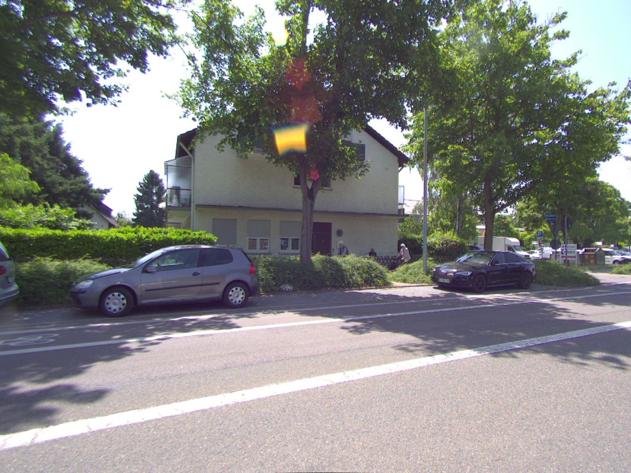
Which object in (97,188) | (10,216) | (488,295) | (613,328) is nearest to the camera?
(613,328)

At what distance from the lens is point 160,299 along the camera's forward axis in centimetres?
877

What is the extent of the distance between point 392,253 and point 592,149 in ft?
32.1

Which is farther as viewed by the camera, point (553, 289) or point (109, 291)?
point (553, 289)

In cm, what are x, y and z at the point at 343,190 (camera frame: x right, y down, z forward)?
(166, -262, 2284)

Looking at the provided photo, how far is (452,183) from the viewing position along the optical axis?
21.7 metres

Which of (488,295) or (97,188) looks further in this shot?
(97,188)

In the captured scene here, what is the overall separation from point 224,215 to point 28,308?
12131 mm

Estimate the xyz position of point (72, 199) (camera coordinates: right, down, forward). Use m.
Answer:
(-24.33, -3.61, 39.62)

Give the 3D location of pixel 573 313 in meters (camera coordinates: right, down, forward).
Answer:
(5.58, 1.61, 8.26)

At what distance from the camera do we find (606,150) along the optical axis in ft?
59.2

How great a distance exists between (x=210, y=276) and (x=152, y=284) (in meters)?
1.27

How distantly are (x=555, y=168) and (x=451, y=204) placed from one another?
36.5ft

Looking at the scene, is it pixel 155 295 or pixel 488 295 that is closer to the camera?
pixel 155 295

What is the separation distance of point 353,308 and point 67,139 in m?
44.2

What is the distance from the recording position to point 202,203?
1881cm

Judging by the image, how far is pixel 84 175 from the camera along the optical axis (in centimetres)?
4278

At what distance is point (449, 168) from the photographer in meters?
18.0

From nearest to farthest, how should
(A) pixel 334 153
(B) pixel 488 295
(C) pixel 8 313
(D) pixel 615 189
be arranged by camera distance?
(C) pixel 8 313
(B) pixel 488 295
(A) pixel 334 153
(D) pixel 615 189

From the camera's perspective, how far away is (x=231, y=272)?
9462 millimetres

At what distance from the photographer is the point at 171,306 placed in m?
9.27

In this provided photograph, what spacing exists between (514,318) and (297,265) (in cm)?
729

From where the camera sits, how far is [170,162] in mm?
20296
